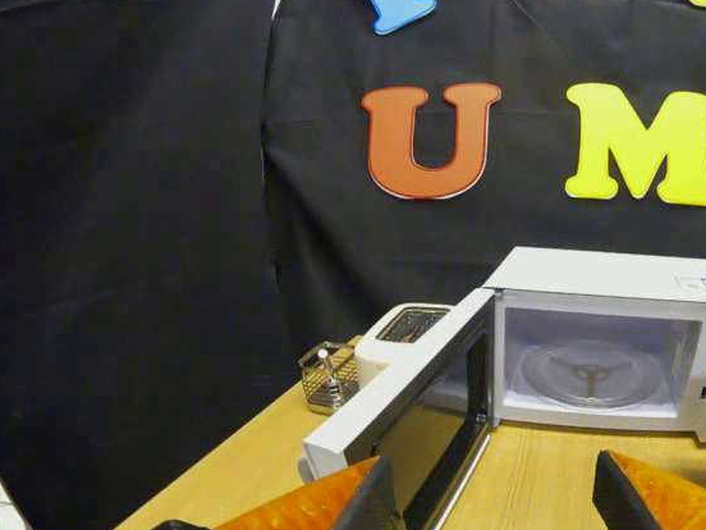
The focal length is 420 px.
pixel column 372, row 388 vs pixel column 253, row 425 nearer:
Pixel column 372, row 388
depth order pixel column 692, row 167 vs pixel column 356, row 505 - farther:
Pixel column 692, row 167
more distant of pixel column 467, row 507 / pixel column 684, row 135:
Pixel column 684, row 135
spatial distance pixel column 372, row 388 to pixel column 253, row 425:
415 mm
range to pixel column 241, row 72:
830 mm
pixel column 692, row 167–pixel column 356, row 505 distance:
915 mm
